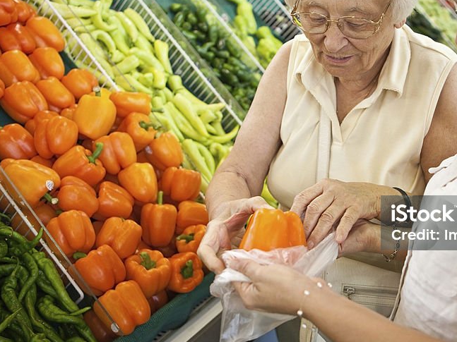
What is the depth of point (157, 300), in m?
2.129
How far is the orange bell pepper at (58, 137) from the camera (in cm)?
222.7
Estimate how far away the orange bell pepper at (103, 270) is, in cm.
197.3
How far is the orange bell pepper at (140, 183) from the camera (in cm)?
234.0
